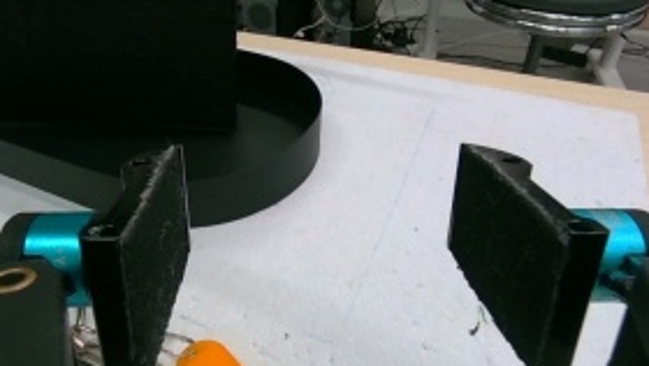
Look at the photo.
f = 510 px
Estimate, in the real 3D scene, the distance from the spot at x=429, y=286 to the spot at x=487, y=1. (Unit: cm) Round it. 87 cm
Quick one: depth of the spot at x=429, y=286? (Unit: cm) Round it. 23 cm
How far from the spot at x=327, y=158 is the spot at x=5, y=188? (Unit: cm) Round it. 19 cm
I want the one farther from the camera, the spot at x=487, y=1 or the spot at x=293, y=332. the spot at x=487, y=1
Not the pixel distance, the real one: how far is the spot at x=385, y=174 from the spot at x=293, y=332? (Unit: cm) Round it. 12 cm
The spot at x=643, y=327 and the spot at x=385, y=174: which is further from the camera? the spot at x=385, y=174
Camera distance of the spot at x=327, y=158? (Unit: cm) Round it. 31 cm
